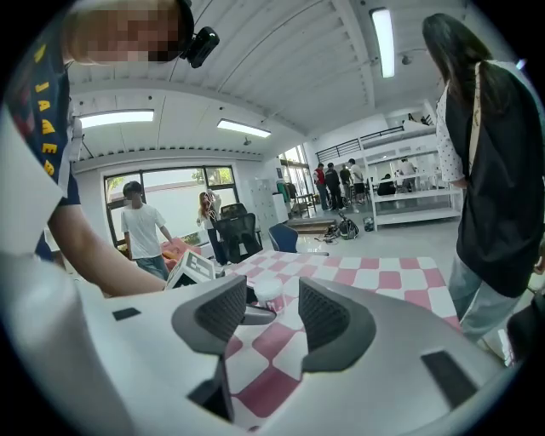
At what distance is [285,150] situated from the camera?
3884 millimetres

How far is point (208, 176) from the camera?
11.246 ft

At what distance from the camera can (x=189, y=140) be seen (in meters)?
2.390

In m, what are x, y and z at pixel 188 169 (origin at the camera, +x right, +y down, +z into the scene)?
(-2.305, -1.243, 3.060)

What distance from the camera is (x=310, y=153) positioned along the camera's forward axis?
17.818 ft

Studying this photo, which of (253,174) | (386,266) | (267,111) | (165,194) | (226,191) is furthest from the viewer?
(253,174)

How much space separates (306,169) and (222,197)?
368.2 centimetres

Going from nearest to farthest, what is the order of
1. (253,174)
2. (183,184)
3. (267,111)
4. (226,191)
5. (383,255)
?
(383,255) < (267,111) < (183,184) < (226,191) < (253,174)

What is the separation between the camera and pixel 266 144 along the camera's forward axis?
12.374ft

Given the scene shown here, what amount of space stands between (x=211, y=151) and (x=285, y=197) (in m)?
2.835

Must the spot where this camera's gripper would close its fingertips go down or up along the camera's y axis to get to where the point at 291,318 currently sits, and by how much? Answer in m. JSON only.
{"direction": "down", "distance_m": 0.197}

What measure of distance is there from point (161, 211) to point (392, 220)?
16.885ft

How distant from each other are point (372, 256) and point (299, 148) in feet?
16.730

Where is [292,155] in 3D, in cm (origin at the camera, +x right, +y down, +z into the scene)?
(86.0, -255.4, 516.7)

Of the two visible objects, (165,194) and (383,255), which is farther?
(165,194)

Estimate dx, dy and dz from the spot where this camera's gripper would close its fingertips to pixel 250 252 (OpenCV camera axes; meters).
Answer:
(-0.283, 0.451, 1.563)

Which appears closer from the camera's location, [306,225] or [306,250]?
[306,250]

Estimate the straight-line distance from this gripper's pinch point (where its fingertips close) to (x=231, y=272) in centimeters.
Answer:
54.1

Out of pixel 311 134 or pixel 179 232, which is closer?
pixel 179 232

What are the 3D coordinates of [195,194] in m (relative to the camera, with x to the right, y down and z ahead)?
(-2.105, -0.559, 3.182)

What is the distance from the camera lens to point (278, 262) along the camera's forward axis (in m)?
0.572

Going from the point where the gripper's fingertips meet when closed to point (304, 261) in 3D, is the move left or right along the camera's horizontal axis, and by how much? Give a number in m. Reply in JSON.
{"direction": "right", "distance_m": 0.145}

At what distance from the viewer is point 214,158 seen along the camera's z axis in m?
3.366

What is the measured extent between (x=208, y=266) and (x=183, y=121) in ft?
9.192

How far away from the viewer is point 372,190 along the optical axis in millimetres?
2177

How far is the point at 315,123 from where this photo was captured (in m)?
2.977

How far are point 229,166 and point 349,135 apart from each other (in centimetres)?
642.7
